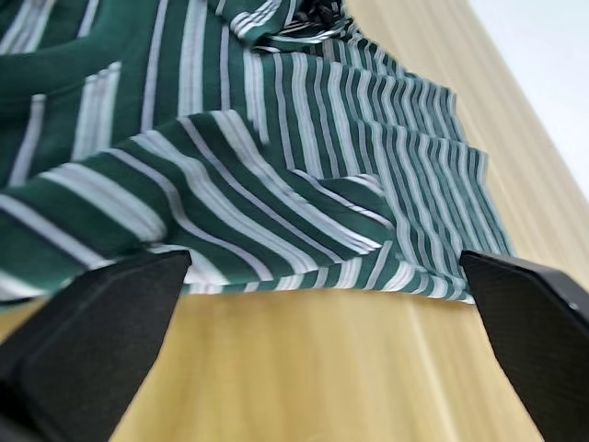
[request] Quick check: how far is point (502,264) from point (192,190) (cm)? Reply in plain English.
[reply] About 12.8 centimetres apart.
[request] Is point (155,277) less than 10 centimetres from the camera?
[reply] Yes
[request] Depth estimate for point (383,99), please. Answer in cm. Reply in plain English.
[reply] About 29.0 centimetres.
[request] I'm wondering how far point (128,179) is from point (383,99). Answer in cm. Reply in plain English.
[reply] Approximately 26.1 centimetres.
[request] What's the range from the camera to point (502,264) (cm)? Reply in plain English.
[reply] About 7.6 centimetres from the camera.
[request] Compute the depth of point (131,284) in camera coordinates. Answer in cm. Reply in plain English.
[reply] Around 6.7 centimetres.
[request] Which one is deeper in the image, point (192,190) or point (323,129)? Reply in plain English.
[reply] Point (323,129), by depth.
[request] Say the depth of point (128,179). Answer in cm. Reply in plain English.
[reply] It's about 11.9 centimetres away.
